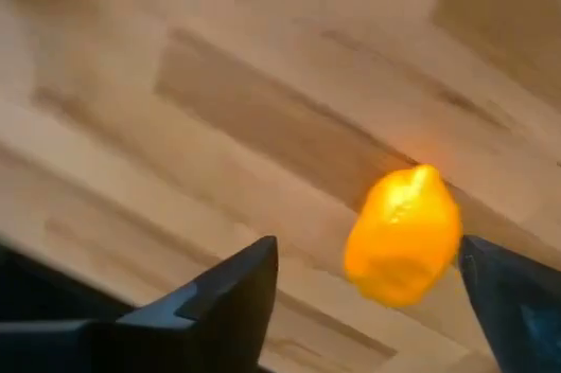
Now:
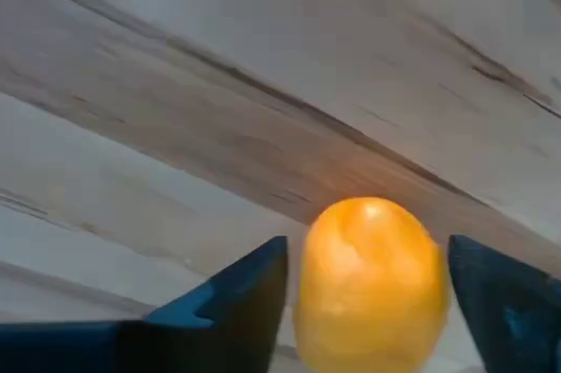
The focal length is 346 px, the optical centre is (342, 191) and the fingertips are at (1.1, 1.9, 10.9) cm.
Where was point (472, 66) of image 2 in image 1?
[437, 94]
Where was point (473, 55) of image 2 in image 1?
[438, 88]
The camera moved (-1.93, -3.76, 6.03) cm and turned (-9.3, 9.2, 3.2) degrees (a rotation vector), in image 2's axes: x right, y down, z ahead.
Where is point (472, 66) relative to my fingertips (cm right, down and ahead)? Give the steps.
In image 1: (437, 94)
Lens distortion: small
Without the rotation = (437, 94) rotated by (9.3, -9.2, -3.2) degrees = (376, 30)
Parallax in x = 376 - 472 = -96 px
Pixels from centre = 376 - 342 = 34 px
Depth = (focal length * move right - pixels from centre * move ahead) / parallax = (346 * (-1.93) - 34 * 6.03) / (-96) = (-667.78 - 205.02) / (-96) = -872.8 / (-96) = 9.1 cm
Right of the camera = (x - centre x) * depth / focal length = (472 - 342) * 9.1 / 346 = 3.4 cm
Down from the camera = (y - centre y) * depth / focal length = (66 - 191) * 9.1 / 346 = -3.3 cm
From the fingertips = (right, down, depth) - fingertips = (3.4, -3.3, 9.1) - (1.1, 1.9, 10.9) = (2.3, -5.2, -1.8) cm
Would the fingertips close on that exact spot? no
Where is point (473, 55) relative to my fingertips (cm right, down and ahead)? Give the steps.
In image 1: (438, 88)
Lens distortion: small
Without the rotation = (438, 88) rotated by (9.3, -9.2, -3.2) degrees = (377, 23)
Parallax in x = 377 - 473 = -96 px
Pixels from centre = 377 - 342 = 35 px
Depth = (focal length * move right - pixels from centre * move ahead) / parallax = (346 * (-1.93) - 35 * 6.03) / (-96) = (-667.78 - 211.05) / (-96) = -878.83 / (-96) = 9.2 cm
Right of the camera = (x - centre x) * depth / focal length = (473 - 342) * 9.2 / 346 = 3.5 cm
Down from the camera = (y - centre y) * depth / focal length = (55 - 191) * 9.2 / 346 = -3.6 cm
From the fingertips = (right, down, depth) - fingertips = (3.5, -3.6, 9.2) - (1.1, 1.9, 10.9) = (2.4, -5.5, -1.7) cm
Would the fingertips close on that exact spot? no
